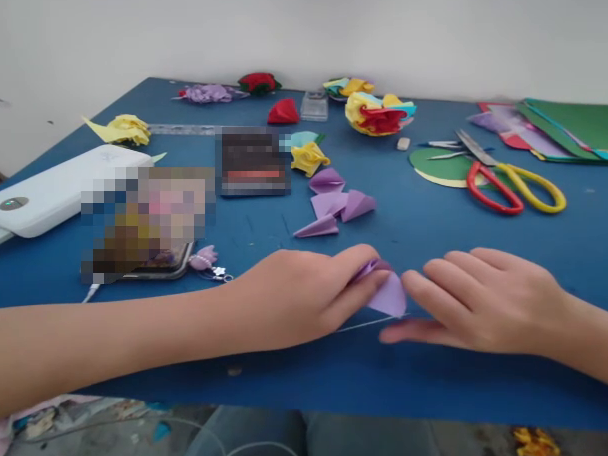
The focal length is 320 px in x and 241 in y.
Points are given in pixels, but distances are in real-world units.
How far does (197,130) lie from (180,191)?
7.15 inches

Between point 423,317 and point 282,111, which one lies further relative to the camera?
point 282,111

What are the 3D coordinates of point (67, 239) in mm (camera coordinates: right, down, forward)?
(-202, 11, 279)

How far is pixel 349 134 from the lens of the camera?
44.8cm

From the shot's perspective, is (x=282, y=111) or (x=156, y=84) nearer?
(x=282, y=111)

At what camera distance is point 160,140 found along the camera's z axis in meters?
0.41

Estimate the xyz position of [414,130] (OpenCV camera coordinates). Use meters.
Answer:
(0.170, -0.198, 0.457)

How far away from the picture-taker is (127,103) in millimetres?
486

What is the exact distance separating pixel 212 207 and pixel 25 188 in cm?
16.8

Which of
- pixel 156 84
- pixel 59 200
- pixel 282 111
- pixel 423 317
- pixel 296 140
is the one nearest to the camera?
pixel 423 317

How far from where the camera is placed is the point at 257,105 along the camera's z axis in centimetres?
51.9

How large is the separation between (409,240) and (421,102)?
0.44 metres

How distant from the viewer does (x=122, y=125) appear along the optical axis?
1.209 feet

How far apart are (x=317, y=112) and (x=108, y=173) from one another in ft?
1.09

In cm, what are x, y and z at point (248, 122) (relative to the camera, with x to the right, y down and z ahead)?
(-8.7, -22.0, 46.7)

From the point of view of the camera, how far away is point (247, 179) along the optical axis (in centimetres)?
35.4

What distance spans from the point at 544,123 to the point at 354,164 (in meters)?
0.38

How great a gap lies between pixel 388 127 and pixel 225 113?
0.880ft

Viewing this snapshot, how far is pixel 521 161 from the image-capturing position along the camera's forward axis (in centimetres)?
42.8

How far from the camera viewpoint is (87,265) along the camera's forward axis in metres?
0.27

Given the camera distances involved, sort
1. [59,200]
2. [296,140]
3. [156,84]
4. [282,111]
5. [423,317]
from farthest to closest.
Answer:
[156,84], [282,111], [296,140], [59,200], [423,317]

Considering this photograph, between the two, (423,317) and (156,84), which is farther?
(156,84)

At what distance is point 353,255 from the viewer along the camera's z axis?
8.27 inches
